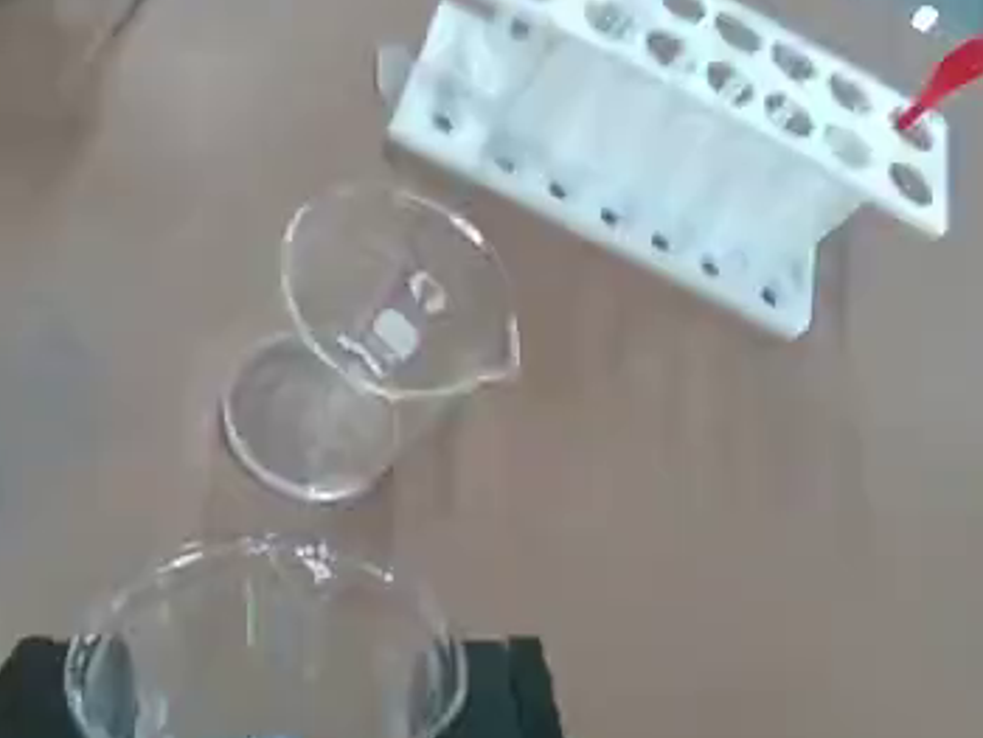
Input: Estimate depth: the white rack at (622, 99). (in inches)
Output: 18.1 inches
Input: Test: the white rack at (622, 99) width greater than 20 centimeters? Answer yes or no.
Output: No
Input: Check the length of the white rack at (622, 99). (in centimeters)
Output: 22.1 centimeters
